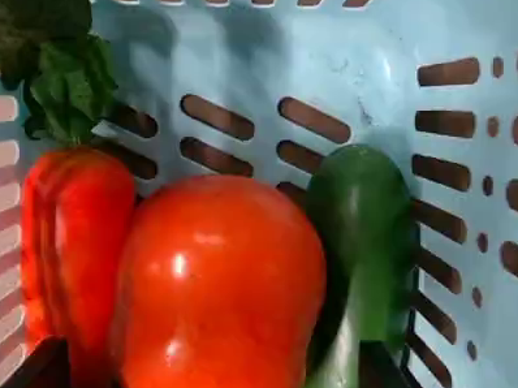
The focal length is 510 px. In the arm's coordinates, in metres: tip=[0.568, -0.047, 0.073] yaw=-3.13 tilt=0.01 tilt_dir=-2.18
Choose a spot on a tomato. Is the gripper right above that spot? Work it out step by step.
Tomato: at (221, 268)
Spot straight below the gripper: (217, 346)
Gap right in the picture ≈ 0.001 m
Gap up in the picture ≈ 0.027 m
Picture right, in the arm's axes = (cos(yaw), sin(yaw)) = (cos(-3.13), sin(-3.13)) = (-1.000, -0.012)
Picture up, in the arm's axes = (-sin(yaw), cos(yaw)) = (0.012, -1.000)
Move = gap right * picture right + gap up * picture up = 0.001 * (-1.000, -0.012) + 0.027 * (0.012, -1.000) = (-0.001, -0.027) m
Goal = tip + move = (0.568, -0.047) + (-0.001, -0.027) = (0.567, -0.074) m
Length of the move = sqrt((-0.001)^2 + (-0.027)^2) = 0.027 m
Lined up (within 0.02 m)? 0.027 >= 0.02, so no
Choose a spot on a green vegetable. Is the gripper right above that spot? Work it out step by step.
Green vegetable: at (357, 193)
Spot straight below the gripper: (217, 346)
Gap right in the picture ≈ 0.049 m
Gap up in the picture ≈ 0.042 m
Picture right, in the arm's axes = (cos(yaw), sin(yaw)) = (cos(-3.13), sin(-3.13)) = (-1.000, -0.012)
Picture up, in the arm's axes = (-sin(yaw), cos(yaw)) = (0.012, -1.000)
Move = gap right * picture right + gap up * picture up = 0.049 * (-1.000, -0.012) + 0.042 * (0.012, -1.000) = (-0.048, -0.043) m
Goal = tip + move = (0.568, -0.047) + (-0.048, -0.043) = (0.520, -0.090) m
Length of the move = sqrt((-0.048)^2 + (-0.043)^2) = 0.064 m
Lined up (within 0.02 m)? 0.064 >= 0.02, so no
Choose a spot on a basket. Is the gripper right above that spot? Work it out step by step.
Basket: at (449, 12)
Spot straight below the gripper: (217, 346)
Gap right in the picture ≈ 0.076 m
Gap up in the picture ≈ 0.104 m
Picture right, in the arm's axes = (cos(yaw), sin(yaw)) = (cos(-3.13), sin(-3.13)) = (-1.000, -0.012)
Picture up, in the arm's axes = (-sin(yaw), cos(yaw)) = (0.012, -1.000)
Move = gap right * picture right + gap up * picture up = 0.076 * (-1.000, -0.012) + 0.104 * (0.012, -1.000) = (-0.075, -0.105) m
Goal = tip + move = (0.568, -0.047) + (-0.075, -0.105) = (0.493, -0.152) m
Length of the move = sqrt((-0.075)^2 + (-0.105)^2) = 0.129 m
Lined up (within 0.02 m)? 0.129 >= 0.02, so no
